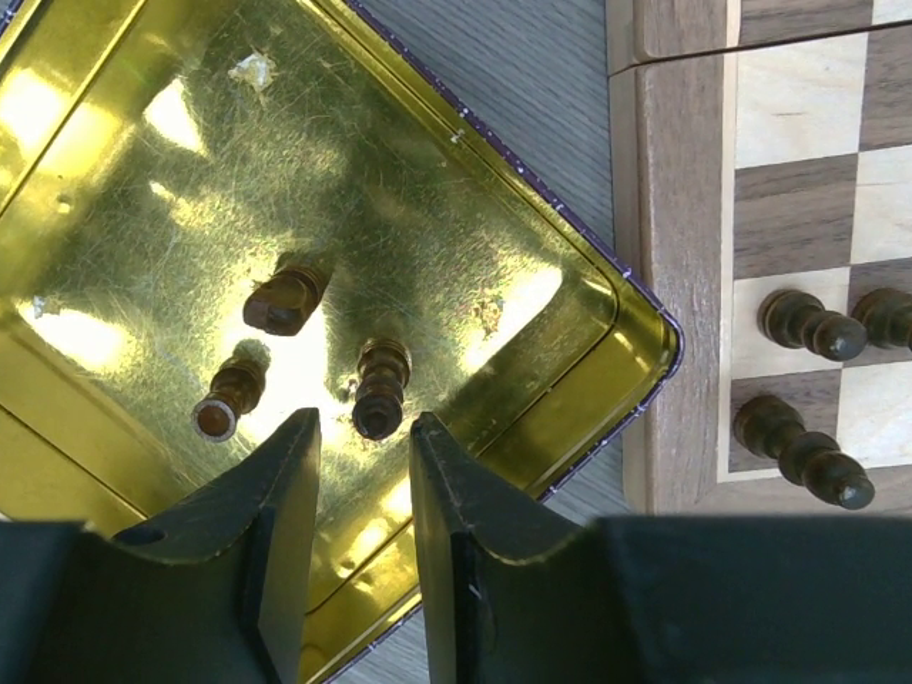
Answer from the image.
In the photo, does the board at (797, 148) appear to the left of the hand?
No
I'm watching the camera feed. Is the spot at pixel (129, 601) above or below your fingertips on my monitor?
Below
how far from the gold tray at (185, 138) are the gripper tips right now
0.103 metres
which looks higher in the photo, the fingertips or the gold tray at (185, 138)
The gold tray at (185, 138)
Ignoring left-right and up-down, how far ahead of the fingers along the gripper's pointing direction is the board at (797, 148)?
0.058 metres
